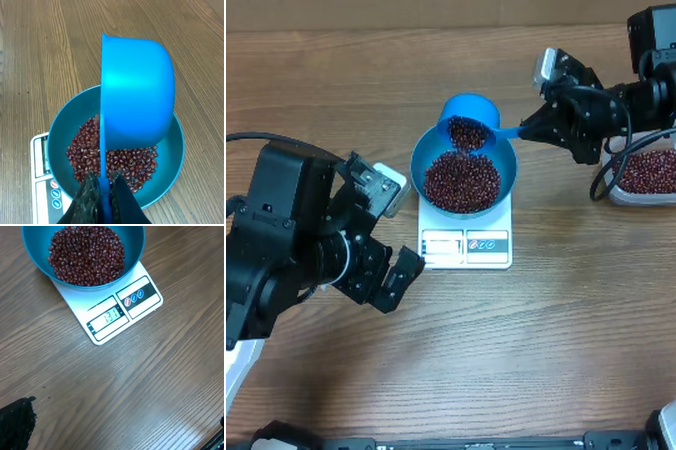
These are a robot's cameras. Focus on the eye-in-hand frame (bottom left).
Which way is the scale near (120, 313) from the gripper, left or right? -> left
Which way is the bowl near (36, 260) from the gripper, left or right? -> left
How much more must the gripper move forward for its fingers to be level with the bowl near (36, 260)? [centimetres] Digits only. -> 21.9
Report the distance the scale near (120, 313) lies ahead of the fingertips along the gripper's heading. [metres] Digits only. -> 0.273
